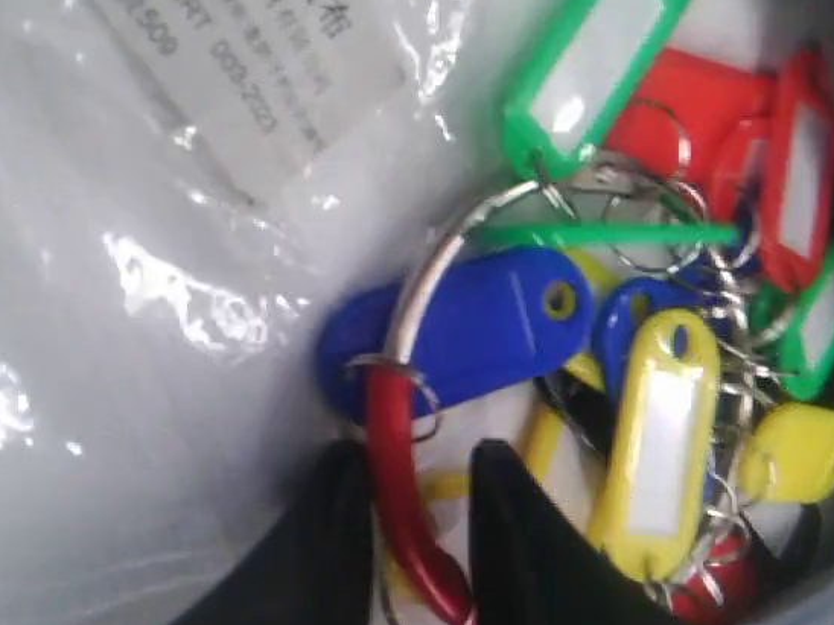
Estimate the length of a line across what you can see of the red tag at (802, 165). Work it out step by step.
Actual span: about 4.2 cm
Endpoints: (785, 289), (818, 56)
Span in pixels = sqrt((818 - 785)^2 + (289 - 56)^2) = 235 px
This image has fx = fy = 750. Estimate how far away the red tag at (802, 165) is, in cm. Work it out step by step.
Depth = focal length * actual span / span in pixels = 750 * 4.2 / 235 = 13.4 cm
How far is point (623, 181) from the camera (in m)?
0.123
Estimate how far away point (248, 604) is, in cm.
7.3
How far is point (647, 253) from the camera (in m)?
0.125
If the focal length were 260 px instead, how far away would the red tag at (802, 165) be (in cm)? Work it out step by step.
Depth = focal length * actual span / span in pixels = 260 * 4.2 / 235 = 4.6 cm
